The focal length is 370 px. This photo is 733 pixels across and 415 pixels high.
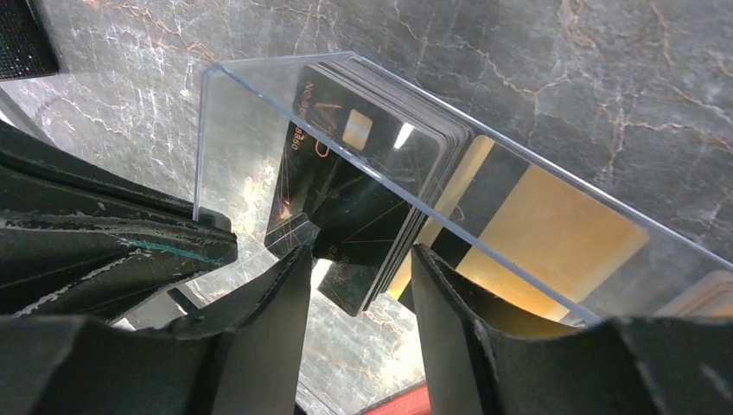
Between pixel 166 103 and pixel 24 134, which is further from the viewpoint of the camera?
pixel 166 103

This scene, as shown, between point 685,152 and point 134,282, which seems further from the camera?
point 134,282

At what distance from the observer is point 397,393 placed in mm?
209

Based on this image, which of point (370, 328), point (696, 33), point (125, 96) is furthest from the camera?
point (125, 96)

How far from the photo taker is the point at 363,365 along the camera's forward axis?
21.5 cm

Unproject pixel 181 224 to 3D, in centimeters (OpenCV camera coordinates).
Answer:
(-6.0, 0.5, 12.1)

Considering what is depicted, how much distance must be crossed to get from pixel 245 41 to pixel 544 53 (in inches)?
4.93

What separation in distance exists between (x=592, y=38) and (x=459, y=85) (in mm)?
39

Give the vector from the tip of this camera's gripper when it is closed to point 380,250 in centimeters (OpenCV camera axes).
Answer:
(0.7, -0.2, -1.6)

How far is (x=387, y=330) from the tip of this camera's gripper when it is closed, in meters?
0.064

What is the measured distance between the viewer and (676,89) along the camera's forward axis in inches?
3.79

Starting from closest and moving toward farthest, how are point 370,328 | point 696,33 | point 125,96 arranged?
point 696,33
point 370,328
point 125,96

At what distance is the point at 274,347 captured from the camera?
8.8cm

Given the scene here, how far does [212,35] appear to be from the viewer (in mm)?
177

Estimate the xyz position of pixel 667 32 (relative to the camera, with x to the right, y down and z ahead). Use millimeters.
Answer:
(76, -44, 93)

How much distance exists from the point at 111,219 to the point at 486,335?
0.325ft

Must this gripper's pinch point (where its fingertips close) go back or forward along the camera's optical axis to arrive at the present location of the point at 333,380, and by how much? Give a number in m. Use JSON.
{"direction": "forward", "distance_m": 0.090}

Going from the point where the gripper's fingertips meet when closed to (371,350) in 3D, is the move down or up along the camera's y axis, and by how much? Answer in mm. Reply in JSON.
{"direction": "down", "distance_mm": 61}

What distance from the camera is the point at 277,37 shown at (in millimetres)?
157

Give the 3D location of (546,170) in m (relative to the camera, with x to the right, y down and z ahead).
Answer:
(0.059, -0.012, 0.121)

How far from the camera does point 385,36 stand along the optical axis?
0.132m

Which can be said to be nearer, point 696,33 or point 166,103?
point 696,33

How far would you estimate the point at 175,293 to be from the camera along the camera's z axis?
319mm

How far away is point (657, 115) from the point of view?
0.329ft

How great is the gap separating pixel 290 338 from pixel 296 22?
120 millimetres

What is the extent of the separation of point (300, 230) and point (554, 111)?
9.8cm

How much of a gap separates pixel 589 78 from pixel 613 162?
26 mm
